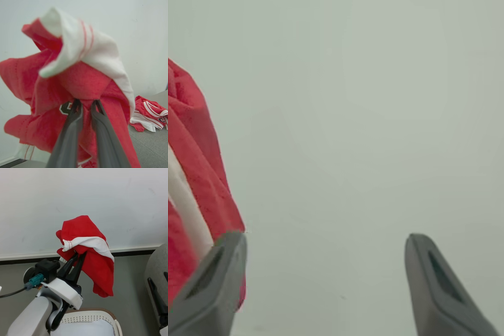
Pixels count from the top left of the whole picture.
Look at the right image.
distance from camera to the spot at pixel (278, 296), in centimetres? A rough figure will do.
77 centimeters.

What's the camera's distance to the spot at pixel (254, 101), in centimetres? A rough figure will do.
69 centimeters.

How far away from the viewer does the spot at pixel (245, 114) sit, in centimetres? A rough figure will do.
70 centimeters.

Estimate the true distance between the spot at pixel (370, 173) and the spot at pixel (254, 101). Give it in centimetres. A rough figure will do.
23 centimeters.

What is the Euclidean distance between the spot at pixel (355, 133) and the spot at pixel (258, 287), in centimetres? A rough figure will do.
37 centimeters.

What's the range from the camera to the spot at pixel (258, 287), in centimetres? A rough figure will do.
78 centimeters.

